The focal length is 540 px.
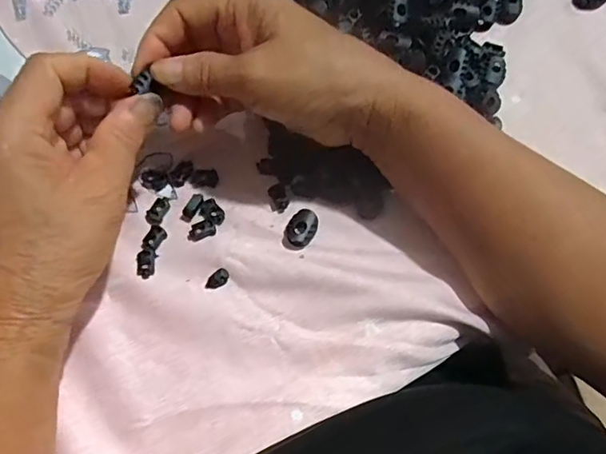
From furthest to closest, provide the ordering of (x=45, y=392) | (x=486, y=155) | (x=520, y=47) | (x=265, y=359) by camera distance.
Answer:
(x=520, y=47) > (x=265, y=359) > (x=486, y=155) > (x=45, y=392)

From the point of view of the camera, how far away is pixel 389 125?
0.276 meters

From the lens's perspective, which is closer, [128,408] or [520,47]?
[128,408]

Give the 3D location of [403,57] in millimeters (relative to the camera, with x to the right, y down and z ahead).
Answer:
(66, -111, 351)

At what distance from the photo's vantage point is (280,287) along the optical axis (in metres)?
0.313

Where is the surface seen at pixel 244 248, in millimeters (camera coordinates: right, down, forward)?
(-35, 13, 323)

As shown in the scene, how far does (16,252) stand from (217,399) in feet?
0.426

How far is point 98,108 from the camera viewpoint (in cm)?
28.1

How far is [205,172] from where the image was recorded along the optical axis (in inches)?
13.32

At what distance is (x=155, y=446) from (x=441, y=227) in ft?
0.645

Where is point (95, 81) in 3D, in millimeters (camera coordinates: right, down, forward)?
(-103, -73, 267)

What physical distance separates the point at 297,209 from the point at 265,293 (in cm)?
5.6

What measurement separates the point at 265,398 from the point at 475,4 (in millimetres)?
291

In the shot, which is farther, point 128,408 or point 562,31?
point 562,31

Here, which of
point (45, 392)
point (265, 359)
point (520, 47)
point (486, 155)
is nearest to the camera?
point (45, 392)

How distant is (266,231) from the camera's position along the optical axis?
32.8 centimetres

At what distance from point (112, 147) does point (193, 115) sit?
0.055m

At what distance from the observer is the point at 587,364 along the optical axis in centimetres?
28.1

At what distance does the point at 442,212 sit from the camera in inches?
11.62

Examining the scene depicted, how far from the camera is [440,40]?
1.140 feet

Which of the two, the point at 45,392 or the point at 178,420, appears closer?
the point at 45,392

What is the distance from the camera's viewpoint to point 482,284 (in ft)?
0.988

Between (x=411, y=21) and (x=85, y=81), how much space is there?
20.6 cm
